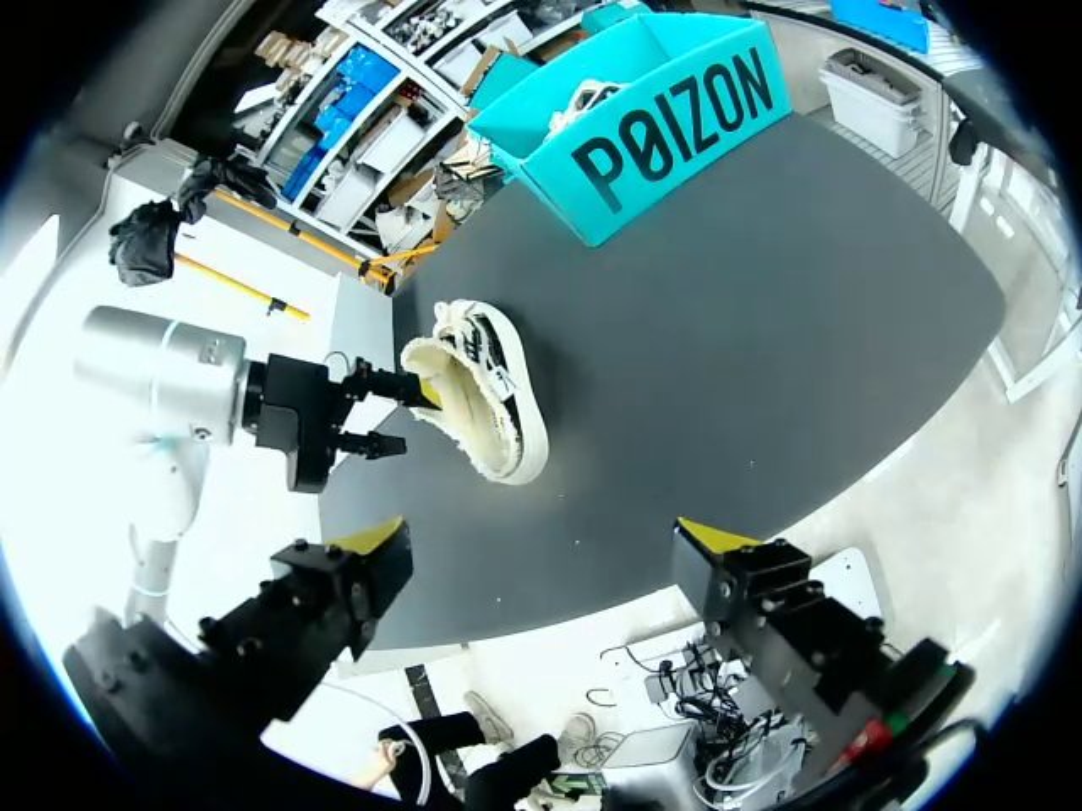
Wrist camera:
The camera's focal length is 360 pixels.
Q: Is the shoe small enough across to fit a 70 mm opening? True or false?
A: False
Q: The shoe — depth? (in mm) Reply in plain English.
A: Judging by eye, the shoe is 371 mm from the camera.
